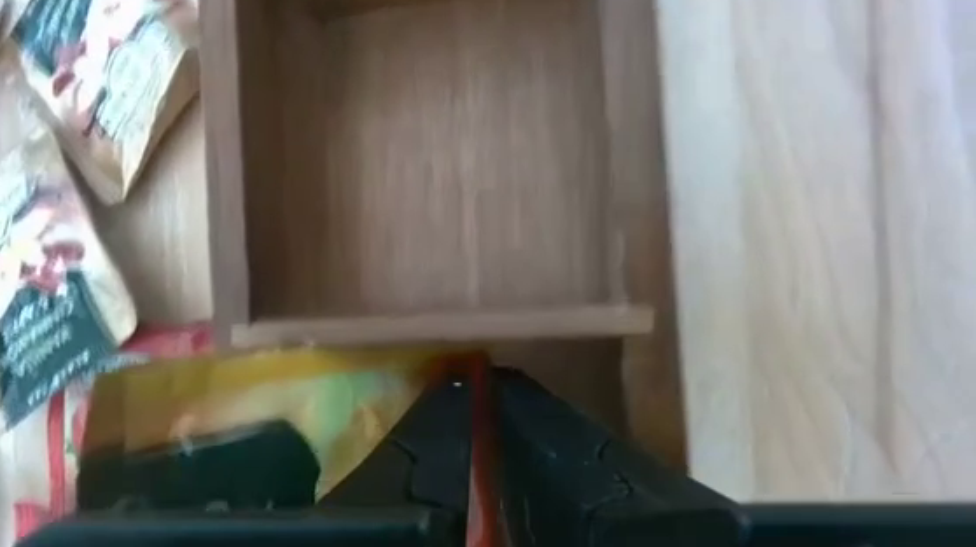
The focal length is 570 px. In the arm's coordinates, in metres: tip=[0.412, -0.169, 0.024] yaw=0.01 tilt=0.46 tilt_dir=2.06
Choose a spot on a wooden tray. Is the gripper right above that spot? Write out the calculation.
Wooden tray: pixel (422, 196)
Going straight down, the gripper lands at: (486, 374)
Gap right in the picture ≈ -0.015 m
Gap up in the picture ≈ 0.041 m
Picture right, in the arm's axes = (cos(yaw), sin(yaw)) = (cos(0.01), sin(0.01)) = (1.000, 0.010)
Picture up, in the arm's axes = (-sin(yaw), cos(yaw)) = (-0.010, 1.000)
Move = gap right × picture right + gap up × picture up = -0.015 × (1.000, 0.010) + 0.041 × (-0.010, 1.000) = (-0.015, 0.041) m
Target = tip + move = (0.412, -0.169) + (-0.015, 0.041) = (0.397, -0.128) m
Length of the move = √((-0.015)² + 0.041²) = 0.044 m
Lined up (within 0.02 m)? 0.044 ≥ 0.02, so no
